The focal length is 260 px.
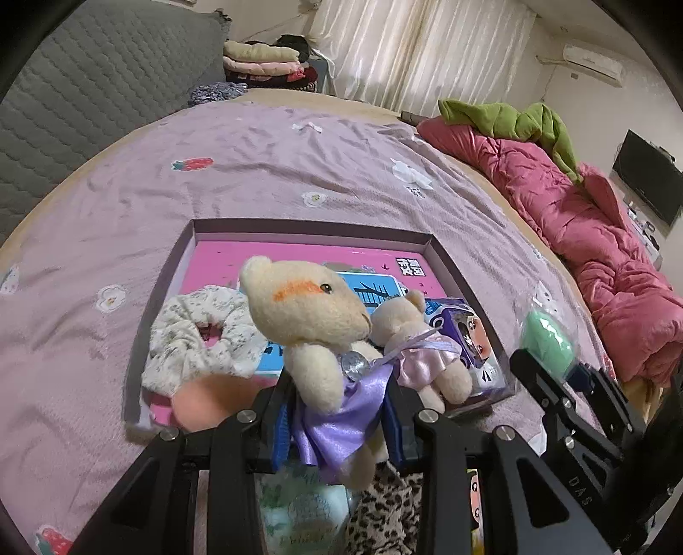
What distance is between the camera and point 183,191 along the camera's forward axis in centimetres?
31.6

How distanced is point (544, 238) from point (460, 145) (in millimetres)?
472

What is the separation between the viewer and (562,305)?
357mm

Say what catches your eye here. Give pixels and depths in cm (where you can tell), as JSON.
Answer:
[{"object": "smaller teddy bear", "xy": [421, 348]}, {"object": "leopard-print cloth", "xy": [384, 507], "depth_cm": 10.9}, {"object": "green garment", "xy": [512, 124], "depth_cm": 67.0}, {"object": "cream teddy bear", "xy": [318, 337], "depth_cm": 9.3}, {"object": "small purple carton", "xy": [469, 337], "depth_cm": 21.1}, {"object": "shallow open box", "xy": [299, 225], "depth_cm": 28.8}]

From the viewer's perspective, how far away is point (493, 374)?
19.6 cm

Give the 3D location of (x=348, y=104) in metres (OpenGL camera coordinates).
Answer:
(0.049, 1.022, -1.107)

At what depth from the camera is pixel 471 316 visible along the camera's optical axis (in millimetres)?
223

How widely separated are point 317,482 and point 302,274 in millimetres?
118

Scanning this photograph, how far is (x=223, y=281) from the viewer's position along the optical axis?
0.784 feet

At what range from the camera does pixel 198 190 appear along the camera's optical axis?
325 mm

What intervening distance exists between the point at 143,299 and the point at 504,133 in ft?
3.73

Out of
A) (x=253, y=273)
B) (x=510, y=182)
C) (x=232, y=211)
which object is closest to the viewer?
(x=253, y=273)

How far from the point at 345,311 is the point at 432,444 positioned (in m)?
0.06

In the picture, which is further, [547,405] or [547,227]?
[547,227]

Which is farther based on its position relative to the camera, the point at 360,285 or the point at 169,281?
the point at 360,285

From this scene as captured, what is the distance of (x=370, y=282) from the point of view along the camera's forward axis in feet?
0.91

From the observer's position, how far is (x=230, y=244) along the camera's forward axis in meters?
0.27

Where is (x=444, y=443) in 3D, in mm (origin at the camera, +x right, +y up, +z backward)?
(31, -42, -64)
